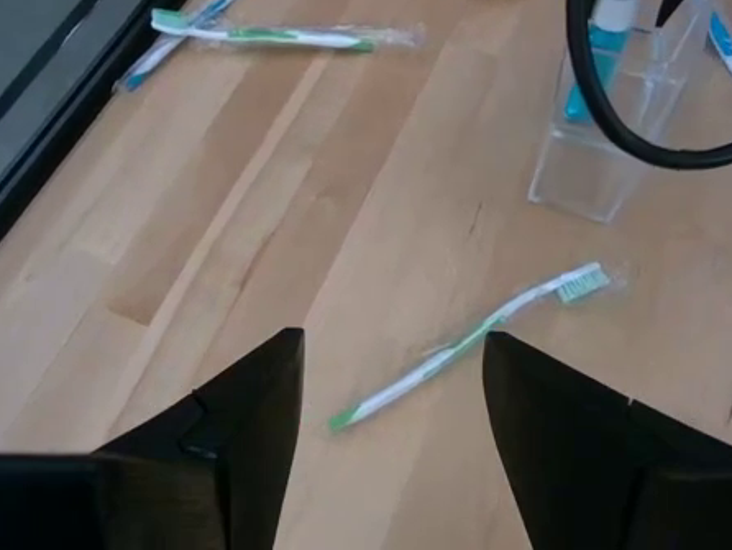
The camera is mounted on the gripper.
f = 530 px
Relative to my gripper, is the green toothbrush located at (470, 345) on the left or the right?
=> Should be right.
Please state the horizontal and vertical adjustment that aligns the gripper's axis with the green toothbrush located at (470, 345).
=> It's 6.4 centimeters right and 9.8 centimeters down.
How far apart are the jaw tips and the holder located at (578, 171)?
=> I'd put it at 29.5 centimeters.
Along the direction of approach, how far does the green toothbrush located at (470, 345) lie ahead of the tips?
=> Close to 17.9 centimeters.
